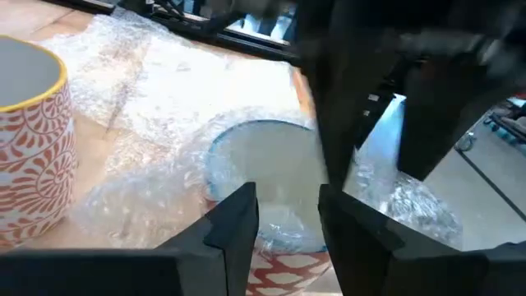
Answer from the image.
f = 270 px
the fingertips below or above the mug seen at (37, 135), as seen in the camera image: Below.
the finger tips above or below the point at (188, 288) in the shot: Above.
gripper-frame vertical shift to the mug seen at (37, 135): 0.020 m up.
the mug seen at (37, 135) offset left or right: 0.116 m to the left.
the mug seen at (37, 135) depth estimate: 0.122 m.
